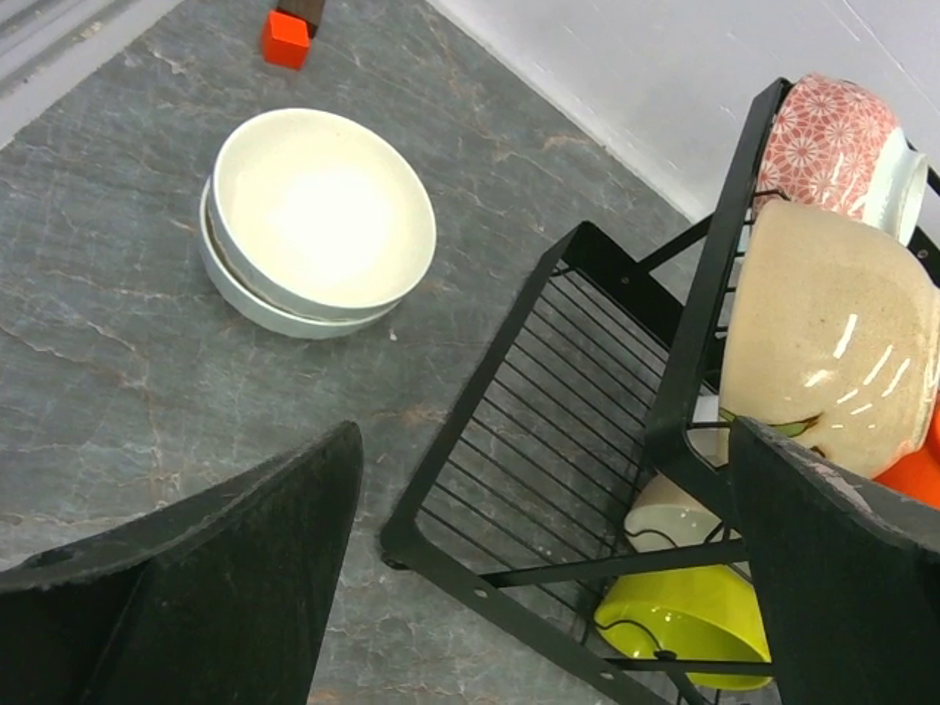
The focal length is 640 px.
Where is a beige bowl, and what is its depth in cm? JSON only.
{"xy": [836, 331], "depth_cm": 20.1}
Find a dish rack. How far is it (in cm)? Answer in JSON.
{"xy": [569, 422], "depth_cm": 49.6}
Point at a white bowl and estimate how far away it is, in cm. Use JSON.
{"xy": [322, 206], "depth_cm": 34.3}
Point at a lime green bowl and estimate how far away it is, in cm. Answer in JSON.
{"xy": [693, 605], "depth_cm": 37.1}
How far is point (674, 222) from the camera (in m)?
0.682
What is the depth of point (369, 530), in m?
0.377
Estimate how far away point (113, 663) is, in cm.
6.4
